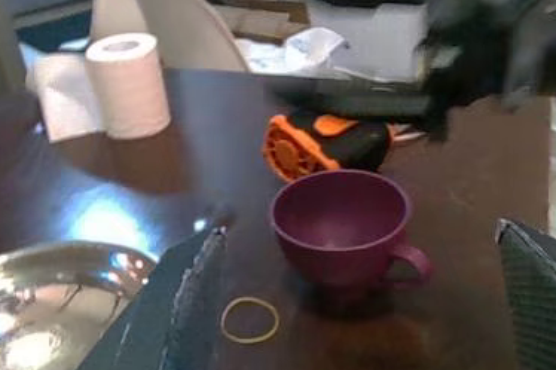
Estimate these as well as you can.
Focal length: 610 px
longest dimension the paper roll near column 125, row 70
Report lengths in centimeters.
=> 11.6 centimeters
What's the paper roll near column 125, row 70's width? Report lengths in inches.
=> 2.8 inches
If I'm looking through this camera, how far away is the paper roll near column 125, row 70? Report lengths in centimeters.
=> 63.3 centimeters
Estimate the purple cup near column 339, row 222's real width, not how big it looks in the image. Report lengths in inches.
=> 3.4 inches
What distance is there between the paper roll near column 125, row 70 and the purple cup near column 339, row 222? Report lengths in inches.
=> 12.1 inches
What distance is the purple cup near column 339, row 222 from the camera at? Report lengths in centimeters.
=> 46.5 centimeters
